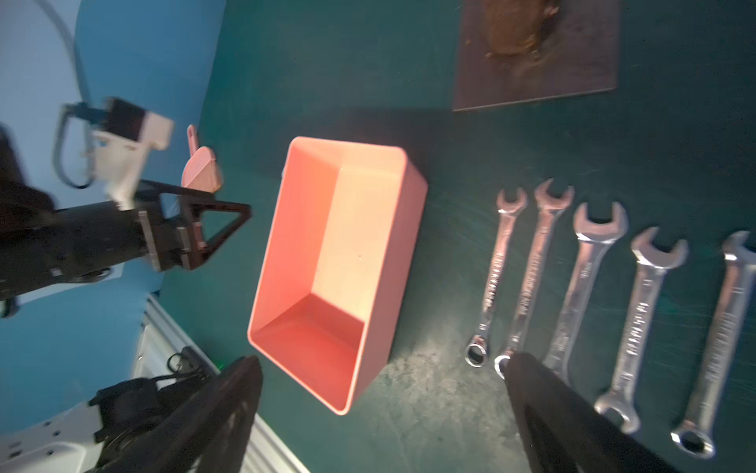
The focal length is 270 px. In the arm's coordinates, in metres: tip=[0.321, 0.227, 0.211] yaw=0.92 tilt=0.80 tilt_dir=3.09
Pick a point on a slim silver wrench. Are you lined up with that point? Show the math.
Slim silver wrench: at (476, 352)
Where the gripper would land if it went straight down: (480, 318)
Error right in the image ≈ -0.005 m
Error up in the image ≈ -0.030 m
Image right, in the arm's axes = (cos(yaw), sin(yaw)) = (cos(0.92), sin(0.92)) = (0.606, 0.796)
Image up, in the arm's axes = (-sin(yaw), cos(yaw)) = (-0.796, 0.606)
Move = error right × image right + error up × image up = -0.005 × (0.606, 0.796) + (-0.030) × (-0.796, 0.606) = (0.021, -0.022) m
Goal = tip + move = (0.321, 0.227) + (0.021, -0.022) = (0.342, 0.205) m
Distance to move = √(0.021² + (-0.022)²) = 0.030 m
Lined up (within 0.02 m)? 0.030 ≥ 0.02, so no
